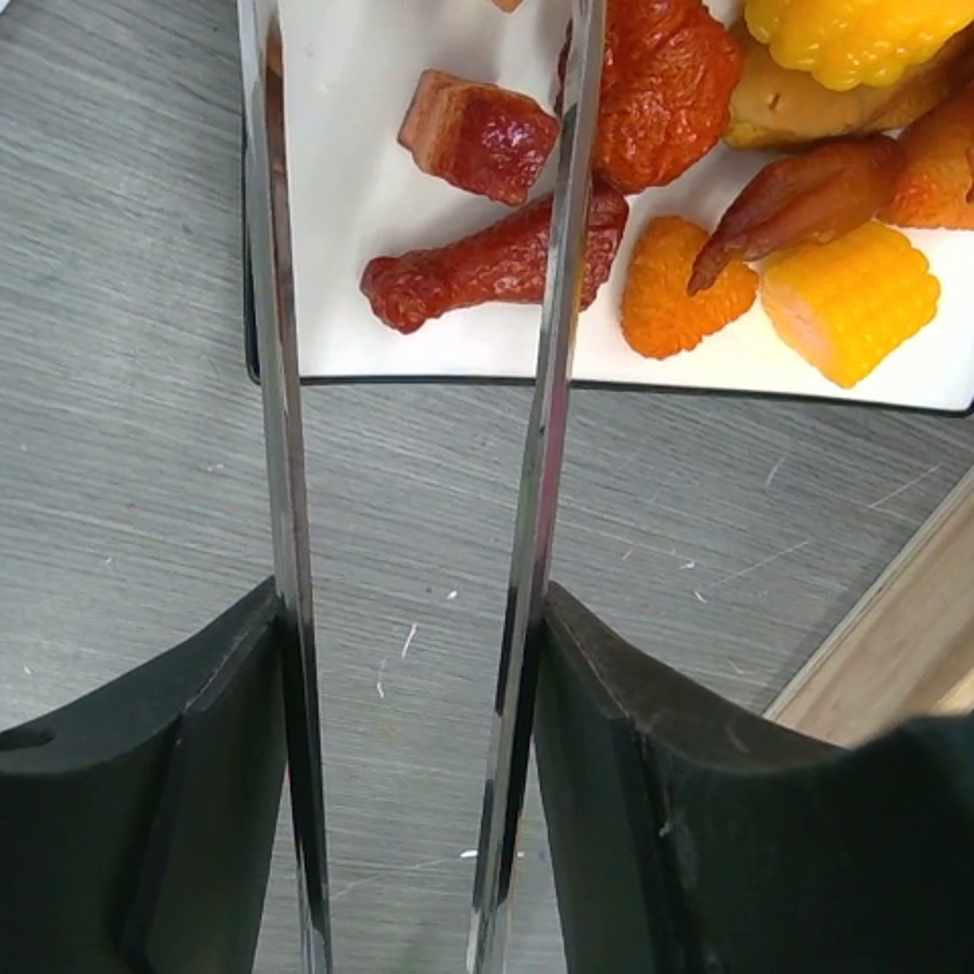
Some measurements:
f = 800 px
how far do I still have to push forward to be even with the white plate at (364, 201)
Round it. around 9 cm
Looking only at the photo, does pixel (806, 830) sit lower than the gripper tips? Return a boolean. true
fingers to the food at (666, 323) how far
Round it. around 10 cm
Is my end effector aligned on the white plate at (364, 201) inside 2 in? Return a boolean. true
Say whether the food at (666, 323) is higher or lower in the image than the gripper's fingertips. higher
